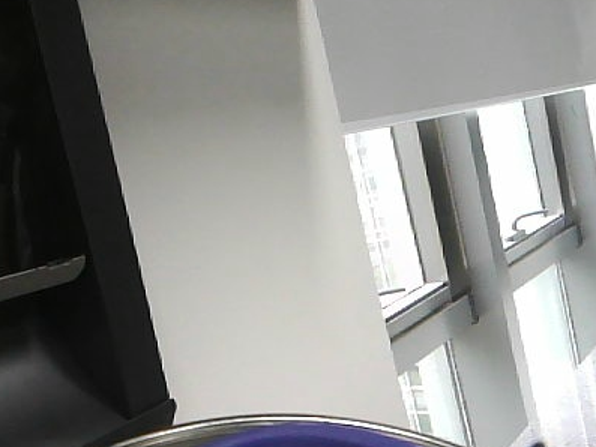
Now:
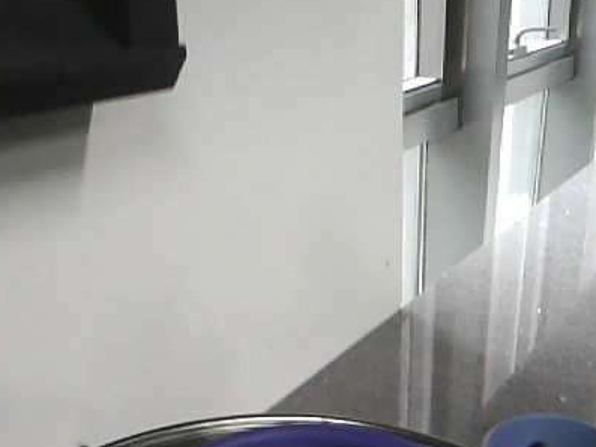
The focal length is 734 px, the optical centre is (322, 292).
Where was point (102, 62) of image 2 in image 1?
[110, 436]
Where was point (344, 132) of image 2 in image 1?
[339, 392]
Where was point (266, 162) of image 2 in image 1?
hidden
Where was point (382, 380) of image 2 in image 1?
out of view
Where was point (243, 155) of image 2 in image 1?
hidden
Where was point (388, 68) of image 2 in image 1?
[369, 326]
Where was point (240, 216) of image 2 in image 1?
out of view
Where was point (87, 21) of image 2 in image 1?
[97, 405]
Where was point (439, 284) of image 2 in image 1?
out of view
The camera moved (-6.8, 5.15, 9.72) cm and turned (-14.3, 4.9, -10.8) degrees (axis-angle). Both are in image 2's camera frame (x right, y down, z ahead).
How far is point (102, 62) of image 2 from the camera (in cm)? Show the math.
Same point in image 1: (110, 436)
Lens distortion: small
Corrected for the turn = (110, 436) rotated by (14.3, -4.9, 10.8) degrees = (36, 204)
Parallax in y = 204 − 62 = 142 px
Pixels from centre = 204 − 292 = -88 px
Depth = (focal length × move down − pixels from centre × move ahead) / parallax = (734 × 5.15 − (-88) × 9.72) / 142 = (3780.1 − (-855.36)) / 142 = 4635.46 / 142 = 32.6 cm
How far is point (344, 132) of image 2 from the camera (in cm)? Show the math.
Same point in image 1: (339, 392)
Lens distortion: small
Corrected for the turn = (339, 392) rotated by (14.3, -4.9, 10.8) degrees = (275, 204)
Parallax in y = 204 − 132 = 72 px
Pixels from centre = 204 − 292 = -88 px
Depth = (focal length × move down − pixels from centre × move ahead) / parallax = (734 × 5.15 − (-88) × 9.72) / 72 = (3780.1 − (-855.36)) / 72 = 4635.46 / 72 = 64.4 cm
